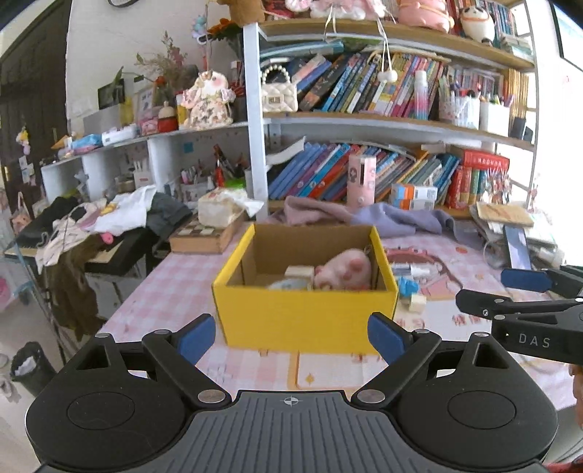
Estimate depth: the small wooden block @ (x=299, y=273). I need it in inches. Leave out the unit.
19.2
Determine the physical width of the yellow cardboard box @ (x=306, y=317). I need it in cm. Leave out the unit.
23.4
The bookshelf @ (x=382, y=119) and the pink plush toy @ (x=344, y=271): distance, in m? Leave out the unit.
0.488
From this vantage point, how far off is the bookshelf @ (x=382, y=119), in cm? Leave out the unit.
67.2
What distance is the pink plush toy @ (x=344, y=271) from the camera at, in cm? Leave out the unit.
45.3
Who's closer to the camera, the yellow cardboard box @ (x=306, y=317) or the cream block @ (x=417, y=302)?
yellow cardboard box
